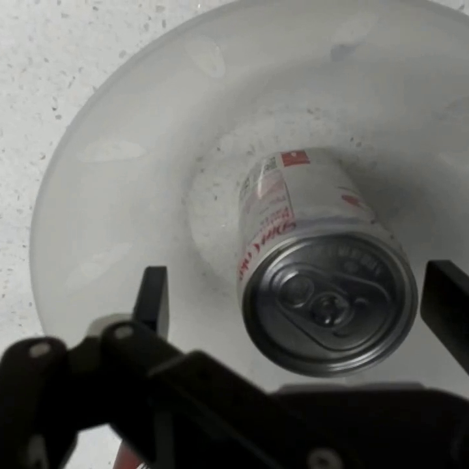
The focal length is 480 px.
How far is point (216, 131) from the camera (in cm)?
23.6
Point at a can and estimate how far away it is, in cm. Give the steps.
Pixel: (324, 275)
Edge pixels: (237, 281), (398, 242)
Size in pixels = √((398 - 237)² + (281 - 242)²) = 166 px
Physical size ≈ 5.4 cm
Distance from the camera = focal length · physical size / size in pixels = 480 · 5.4 / 166 = 15.6 cm
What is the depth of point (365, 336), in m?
0.165
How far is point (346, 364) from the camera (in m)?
0.169
